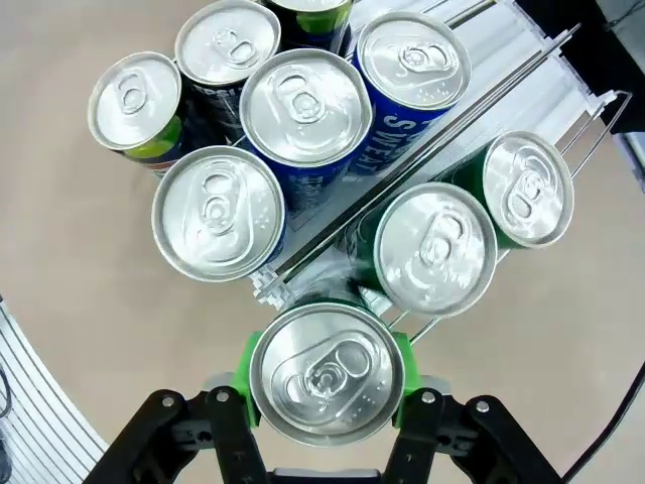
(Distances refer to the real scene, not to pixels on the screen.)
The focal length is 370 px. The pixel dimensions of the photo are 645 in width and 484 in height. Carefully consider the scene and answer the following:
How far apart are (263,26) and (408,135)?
8.9 centimetres

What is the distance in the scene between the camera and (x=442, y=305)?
0.14m

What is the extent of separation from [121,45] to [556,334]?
1.620ft

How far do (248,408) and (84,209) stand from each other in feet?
0.85

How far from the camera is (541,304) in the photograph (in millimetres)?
284

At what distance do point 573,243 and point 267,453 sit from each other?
0.34 m

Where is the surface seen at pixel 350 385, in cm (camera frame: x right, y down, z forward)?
(0.9, 4.2, 10.8)

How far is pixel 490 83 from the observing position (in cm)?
27.8

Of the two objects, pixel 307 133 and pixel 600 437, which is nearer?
pixel 307 133

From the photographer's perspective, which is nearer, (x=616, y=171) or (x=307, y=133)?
(x=307, y=133)

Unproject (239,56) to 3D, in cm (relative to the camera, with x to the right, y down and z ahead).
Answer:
(-3.8, -9.0, 14.9)

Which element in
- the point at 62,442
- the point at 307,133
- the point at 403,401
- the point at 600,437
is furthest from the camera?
the point at 600,437

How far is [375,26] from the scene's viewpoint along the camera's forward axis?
0.448ft

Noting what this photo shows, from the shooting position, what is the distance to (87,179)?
10.53 inches

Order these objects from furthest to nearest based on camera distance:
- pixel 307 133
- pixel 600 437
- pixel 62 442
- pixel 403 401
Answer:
pixel 600 437 > pixel 62 442 > pixel 307 133 > pixel 403 401

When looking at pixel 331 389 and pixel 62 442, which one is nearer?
pixel 331 389

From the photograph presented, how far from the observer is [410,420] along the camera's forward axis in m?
0.09

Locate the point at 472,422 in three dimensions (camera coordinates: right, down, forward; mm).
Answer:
(44, 50, 91)

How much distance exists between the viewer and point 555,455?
0.938 ft

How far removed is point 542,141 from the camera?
139 millimetres

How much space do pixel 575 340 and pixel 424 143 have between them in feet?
0.79

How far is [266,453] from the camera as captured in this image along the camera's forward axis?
10.75 inches

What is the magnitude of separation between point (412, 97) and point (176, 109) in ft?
0.34
